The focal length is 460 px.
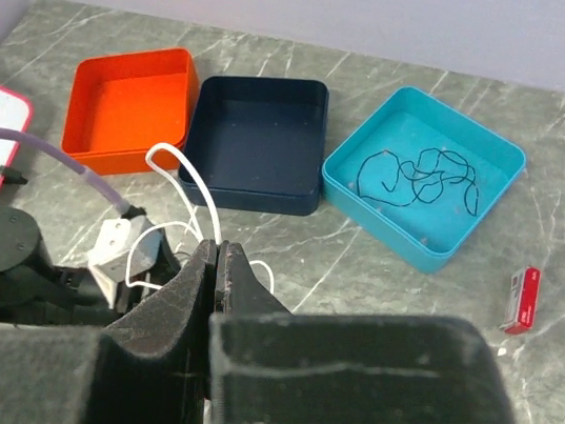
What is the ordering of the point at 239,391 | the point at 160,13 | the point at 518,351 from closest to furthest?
1. the point at 239,391
2. the point at 518,351
3. the point at 160,13

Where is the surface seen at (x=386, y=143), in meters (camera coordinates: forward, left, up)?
(0.650, -0.144, 0.096)

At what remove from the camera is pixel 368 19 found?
26.51 inches

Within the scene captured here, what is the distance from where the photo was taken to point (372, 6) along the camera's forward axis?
0.653 m

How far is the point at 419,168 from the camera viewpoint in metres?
0.631

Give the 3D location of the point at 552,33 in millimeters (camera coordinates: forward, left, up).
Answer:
(604, -344, 229)

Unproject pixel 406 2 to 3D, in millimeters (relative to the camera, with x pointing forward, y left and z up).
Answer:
(630, -169, 287)

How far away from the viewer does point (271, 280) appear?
57.8 cm

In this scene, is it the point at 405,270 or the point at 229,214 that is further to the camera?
the point at 229,214

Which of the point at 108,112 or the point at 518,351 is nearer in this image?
the point at 518,351

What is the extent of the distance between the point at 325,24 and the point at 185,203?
355 mm

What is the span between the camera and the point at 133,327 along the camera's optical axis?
79 mm

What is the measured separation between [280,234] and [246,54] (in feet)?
1.073

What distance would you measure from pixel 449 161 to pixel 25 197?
60.9 centimetres

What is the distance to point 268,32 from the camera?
2.478 feet

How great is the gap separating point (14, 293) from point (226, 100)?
0.443 metres

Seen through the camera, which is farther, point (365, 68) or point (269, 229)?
point (365, 68)

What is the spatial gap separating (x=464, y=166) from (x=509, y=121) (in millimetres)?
105

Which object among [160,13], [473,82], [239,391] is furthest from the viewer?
[160,13]

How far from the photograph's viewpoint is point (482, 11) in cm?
60.8

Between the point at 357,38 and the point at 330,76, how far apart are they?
7.0 centimetres

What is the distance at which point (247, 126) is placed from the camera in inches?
26.65

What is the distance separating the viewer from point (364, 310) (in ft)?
1.827
